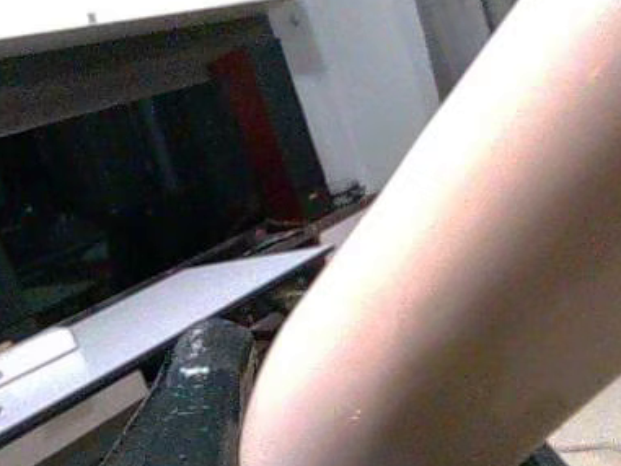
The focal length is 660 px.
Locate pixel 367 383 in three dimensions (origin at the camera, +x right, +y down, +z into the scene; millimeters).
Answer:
(5, 13, 57)

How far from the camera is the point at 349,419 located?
58 millimetres

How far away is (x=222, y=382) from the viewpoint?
7.1 centimetres

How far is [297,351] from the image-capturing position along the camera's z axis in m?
0.062

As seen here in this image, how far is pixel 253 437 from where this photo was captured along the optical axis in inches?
2.48

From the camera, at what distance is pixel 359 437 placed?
0.188ft

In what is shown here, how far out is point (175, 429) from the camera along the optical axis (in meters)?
0.063

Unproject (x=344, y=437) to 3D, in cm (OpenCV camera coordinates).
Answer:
(0.3, 1.8, 5.8)

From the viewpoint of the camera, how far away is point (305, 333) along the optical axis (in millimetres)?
62

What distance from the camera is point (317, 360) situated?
6.0cm

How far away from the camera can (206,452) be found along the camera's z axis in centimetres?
6.0
